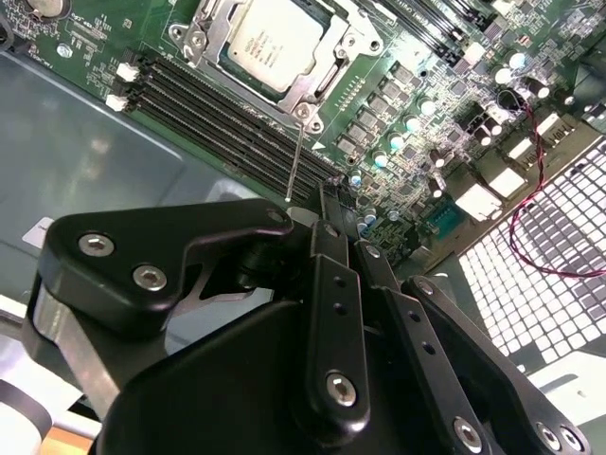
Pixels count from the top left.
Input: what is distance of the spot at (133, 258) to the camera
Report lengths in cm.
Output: It's roughly 7.5 cm from the lens.
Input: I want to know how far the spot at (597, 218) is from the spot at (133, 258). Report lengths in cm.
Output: Roughly 19.5 cm in a straight line.
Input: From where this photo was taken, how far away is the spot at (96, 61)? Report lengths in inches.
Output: That's 8.6 in.
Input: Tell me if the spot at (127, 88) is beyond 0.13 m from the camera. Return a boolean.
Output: true
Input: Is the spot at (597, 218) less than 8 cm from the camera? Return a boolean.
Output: false
